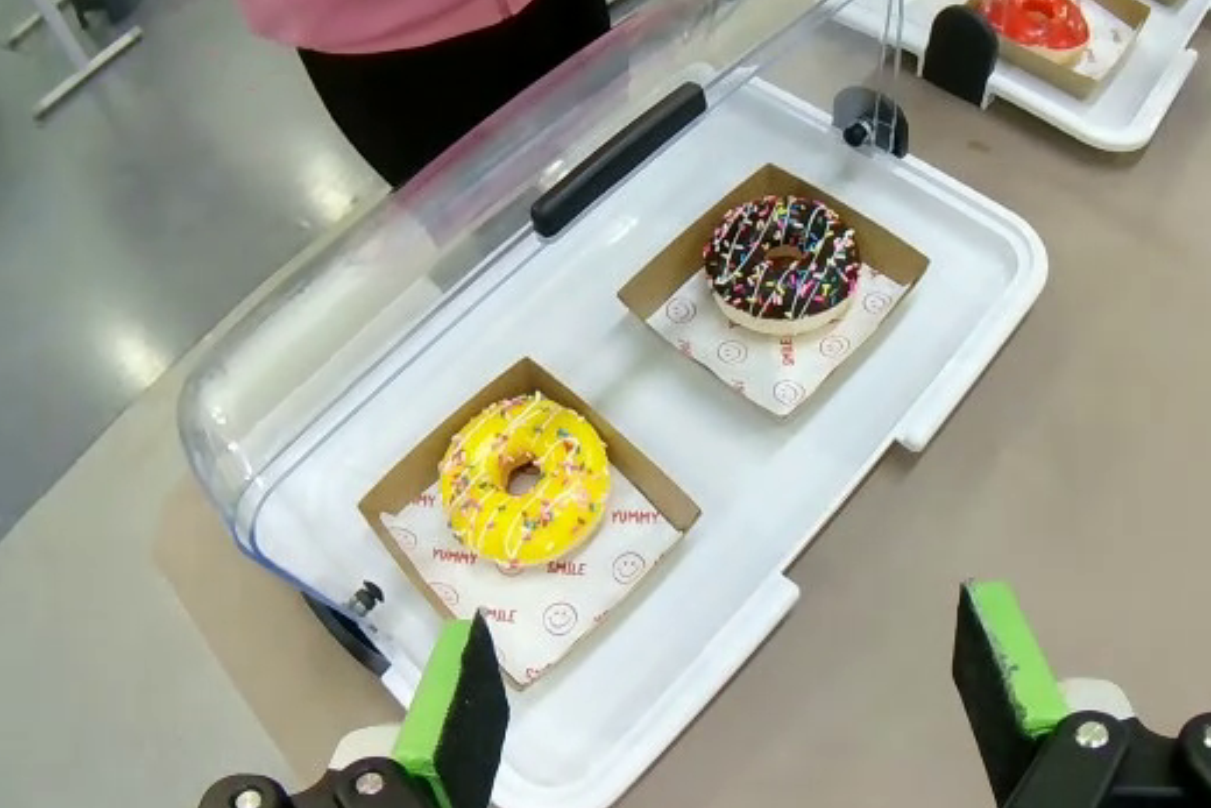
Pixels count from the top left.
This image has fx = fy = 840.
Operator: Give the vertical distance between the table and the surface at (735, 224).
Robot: Approx. 5.0 cm.
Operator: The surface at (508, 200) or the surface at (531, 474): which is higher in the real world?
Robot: The surface at (508, 200).
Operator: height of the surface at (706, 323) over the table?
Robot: Approx. 2.0 cm.
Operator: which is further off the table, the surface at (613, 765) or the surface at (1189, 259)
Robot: The surface at (613, 765).
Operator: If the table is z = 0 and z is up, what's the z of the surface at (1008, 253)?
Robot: Approx. 2.3 cm.
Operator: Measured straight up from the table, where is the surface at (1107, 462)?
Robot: Approx. 0.0 cm.
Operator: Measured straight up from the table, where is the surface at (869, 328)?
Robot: Approx. 1.6 cm.
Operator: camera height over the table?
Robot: Approx. 43.8 cm.
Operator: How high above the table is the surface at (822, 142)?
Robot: Approx. 2.2 cm.
